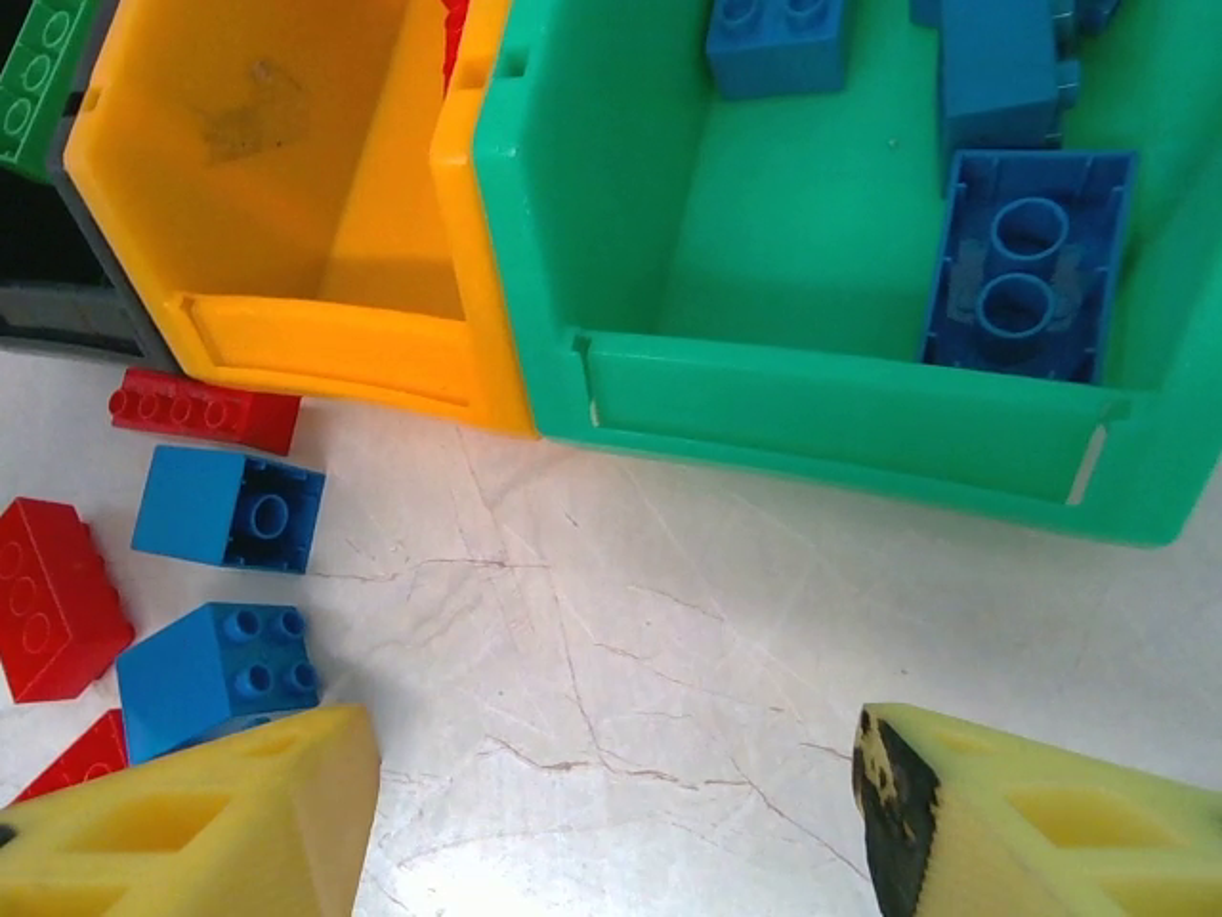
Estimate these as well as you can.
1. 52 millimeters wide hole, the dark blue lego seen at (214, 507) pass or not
Yes.
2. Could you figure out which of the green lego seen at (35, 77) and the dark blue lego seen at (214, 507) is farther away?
The green lego lies farther out.
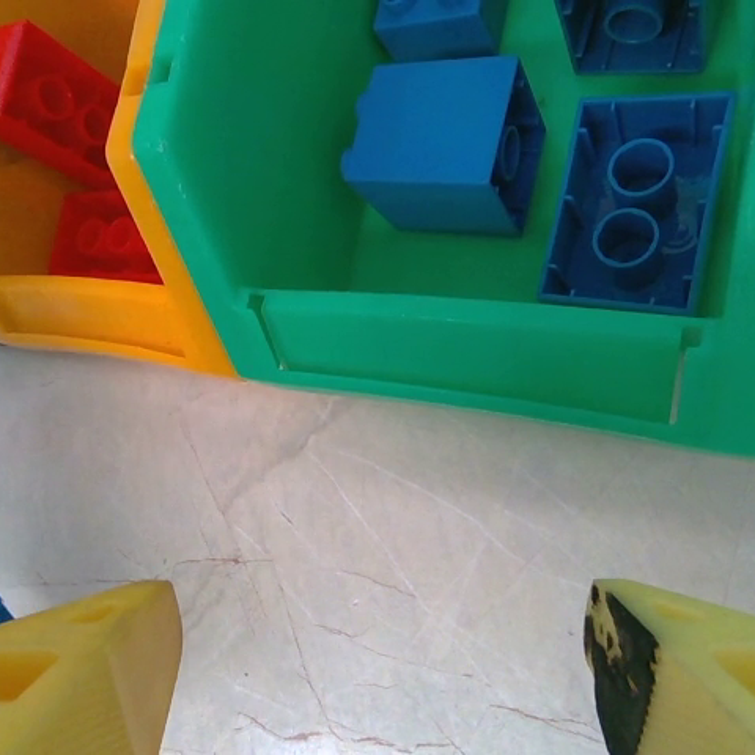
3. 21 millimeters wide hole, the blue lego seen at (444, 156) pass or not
No.
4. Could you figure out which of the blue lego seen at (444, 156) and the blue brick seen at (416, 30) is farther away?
The blue brick lies farther out.
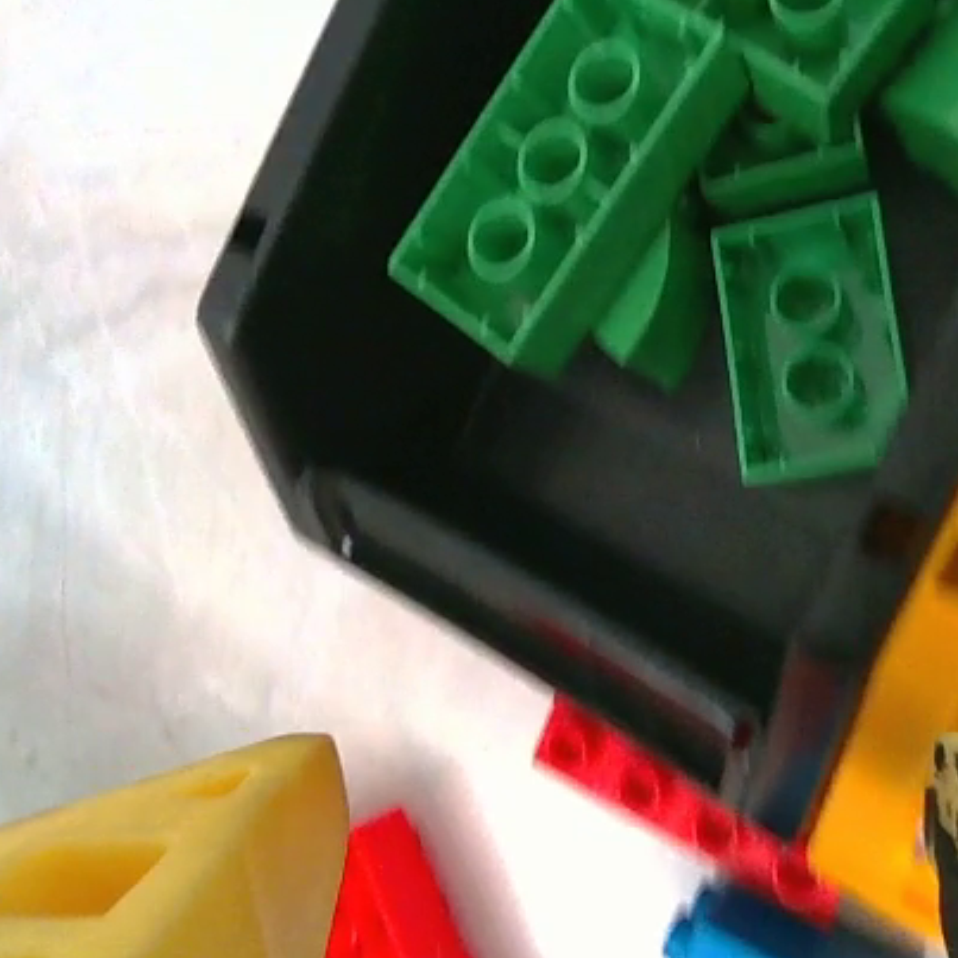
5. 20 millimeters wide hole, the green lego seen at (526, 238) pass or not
No.
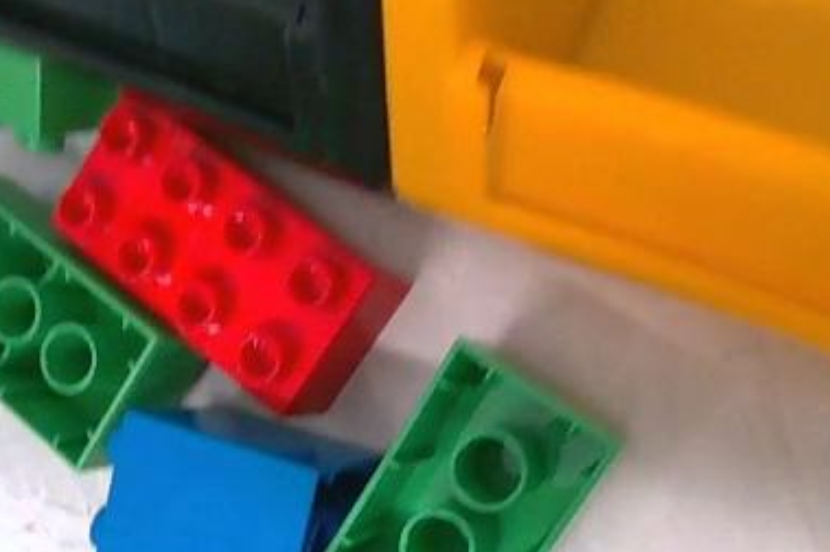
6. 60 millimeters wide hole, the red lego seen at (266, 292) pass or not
Yes.
